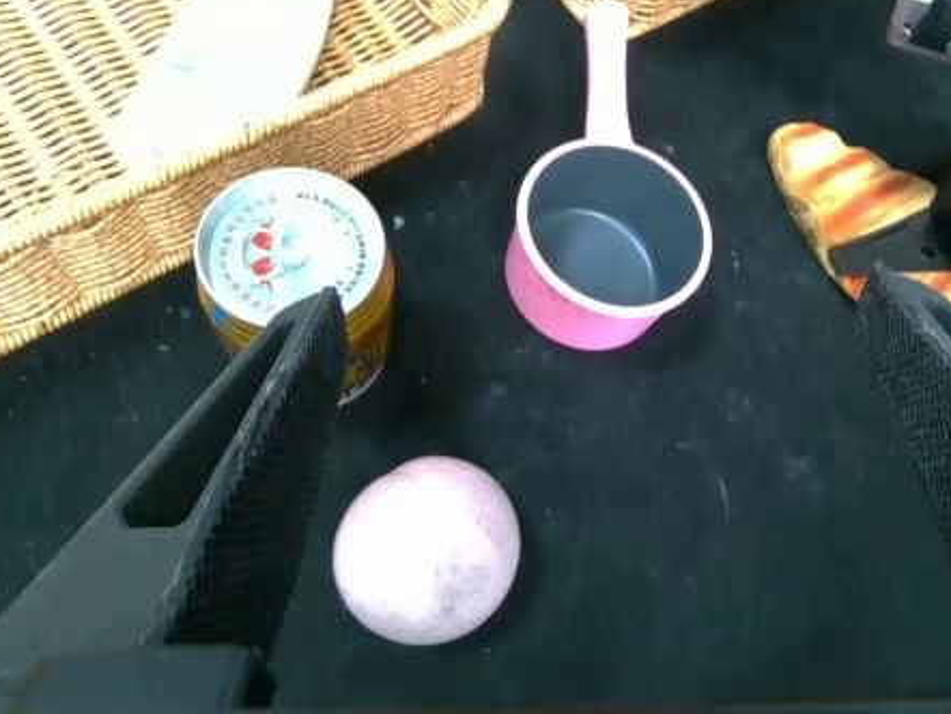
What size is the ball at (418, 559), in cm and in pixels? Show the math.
True size ≈ 6.7 cm
Edges: (359, 619), (496, 483)
Size in the image = √((496 − 359)² + (619 − 483)²) = 193 px
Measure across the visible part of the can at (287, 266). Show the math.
True size ≈ 6.8 cm
Edges: (199, 226), (391, 314)
Size in the image = √((391 − 199)² + (314 − 226)²) = 211 px
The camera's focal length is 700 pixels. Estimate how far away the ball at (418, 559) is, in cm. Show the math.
Depth = focal length × true size / size in the image = 700 × 6.7 / 193 = 24.3 cm
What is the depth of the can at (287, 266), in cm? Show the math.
Depth = focal length × true size / size in the image = 700 × 6.8 / 211 = 22.6 cm
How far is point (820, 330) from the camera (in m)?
0.37
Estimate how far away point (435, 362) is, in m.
0.32
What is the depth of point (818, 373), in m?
0.36
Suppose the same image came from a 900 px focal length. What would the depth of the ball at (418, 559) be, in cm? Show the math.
Depth = focal length × true size / size in the image = 900 × 6.7 / 193 = 31.2 cm
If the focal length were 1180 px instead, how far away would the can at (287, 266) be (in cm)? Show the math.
Depth = focal length × true size / size in the image = 1180 × 6.8 / 211 = 38.0 cm
